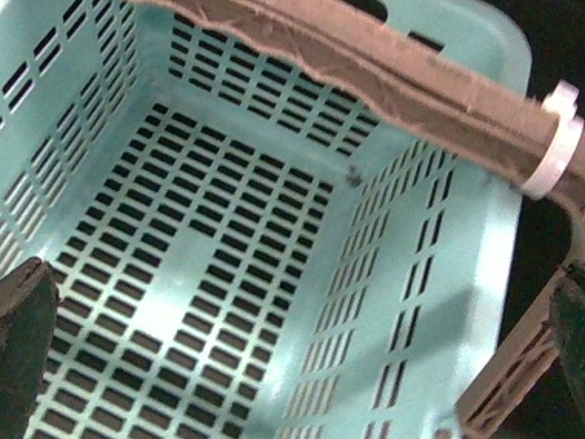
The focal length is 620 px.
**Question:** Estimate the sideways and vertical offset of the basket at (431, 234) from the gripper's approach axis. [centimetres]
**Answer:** 9.8 centimetres to the right, 14.7 centimetres down

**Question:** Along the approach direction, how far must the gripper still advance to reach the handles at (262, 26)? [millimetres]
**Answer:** 126 millimetres

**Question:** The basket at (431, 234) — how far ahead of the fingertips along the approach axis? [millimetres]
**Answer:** 199 millimetres

